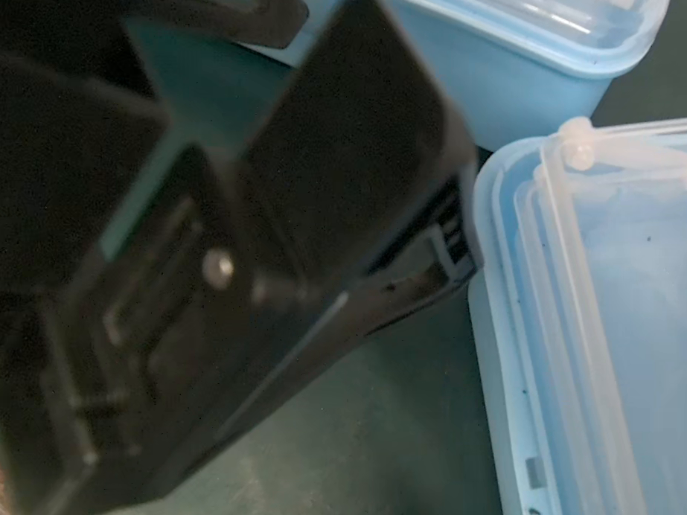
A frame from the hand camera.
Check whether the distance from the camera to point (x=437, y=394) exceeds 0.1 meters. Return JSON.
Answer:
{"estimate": true}
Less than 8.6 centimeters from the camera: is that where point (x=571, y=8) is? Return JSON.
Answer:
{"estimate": false}
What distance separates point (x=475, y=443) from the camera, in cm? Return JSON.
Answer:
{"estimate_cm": 18.8}
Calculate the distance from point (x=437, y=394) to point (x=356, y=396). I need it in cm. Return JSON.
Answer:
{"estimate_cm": 3.3}
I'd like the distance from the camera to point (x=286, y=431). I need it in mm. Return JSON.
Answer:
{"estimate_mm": 194}
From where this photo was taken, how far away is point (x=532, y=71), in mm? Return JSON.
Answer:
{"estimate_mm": 175}
